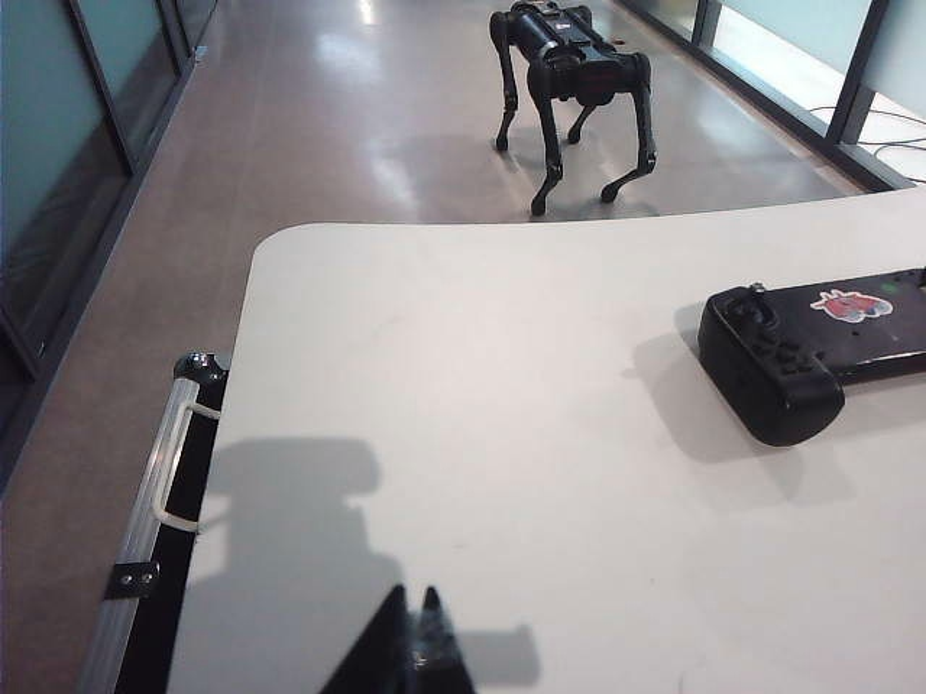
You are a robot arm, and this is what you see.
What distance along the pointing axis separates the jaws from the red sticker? 0.322 m
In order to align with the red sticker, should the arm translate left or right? right
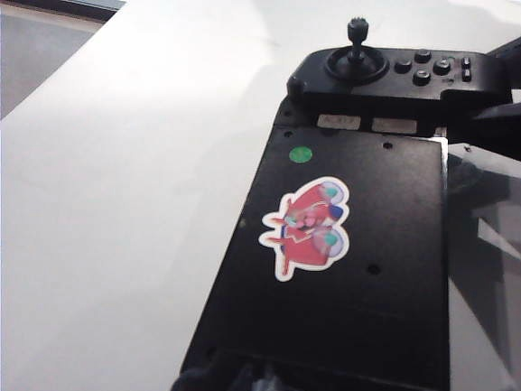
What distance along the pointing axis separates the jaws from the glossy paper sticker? 0.066 m
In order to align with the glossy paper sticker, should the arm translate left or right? right
